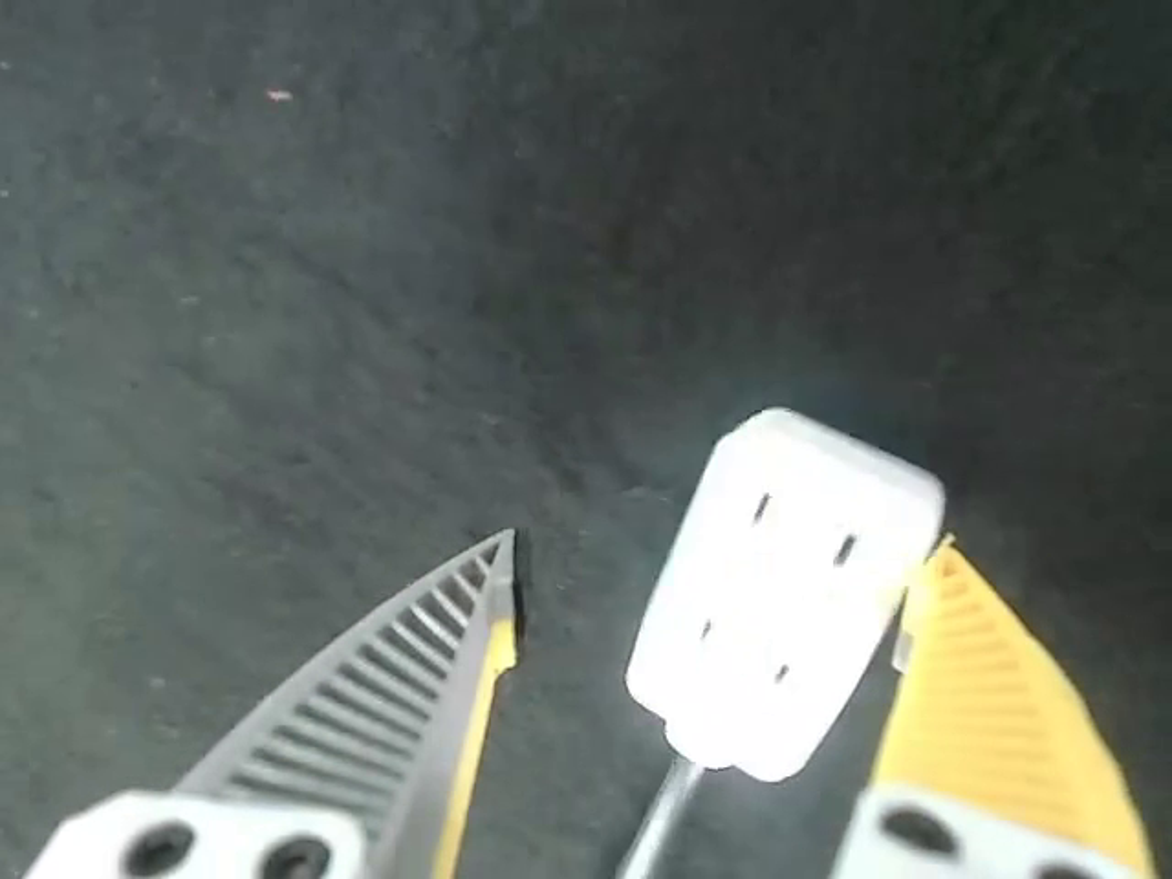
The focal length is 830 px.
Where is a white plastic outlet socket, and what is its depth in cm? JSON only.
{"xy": [808, 530], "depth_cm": 11.5}
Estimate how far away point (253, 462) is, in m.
0.152
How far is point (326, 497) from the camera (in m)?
0.150
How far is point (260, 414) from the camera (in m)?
0.150
